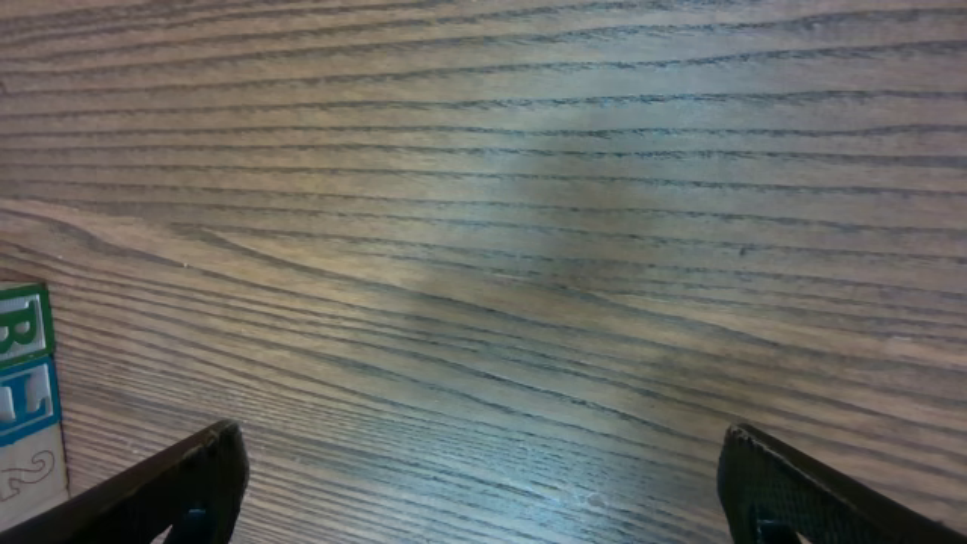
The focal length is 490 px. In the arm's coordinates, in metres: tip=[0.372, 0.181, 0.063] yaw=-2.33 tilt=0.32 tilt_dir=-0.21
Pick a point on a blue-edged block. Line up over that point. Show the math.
Blue-edged block: pixel (27, 378)
Spot straight below the gripper: (516, 343)
Offset right in the picture ≈ -0.195 m
Offset up in the picture ≈ -0.025 m
Picture right, in the arm's axes = (cos(yaw), sin(yaw)) = (cos(-2.33), sin(-2.33)) = (-0.688, -0.725)
Picture up, in the arm's axes = (-sin(yaw), cos(yaw)) = (0.725, -0.688)
Move = offset right * picture right + offset up * picture up = -0.195 * (-0.688, -0.725) + (-0.025) * (0.725, -0.688) = (0.116, 0.159) m
Goal = tip + move = (0.372, 0.181) + (0.116, 0.159) = (0.488, 0.340) m
Distance to move = sqrt(0.116^2 + 0.159^2) = 0.197 m
Lined up already (within 0.02 m)? 0.197 >= 0.02, so no
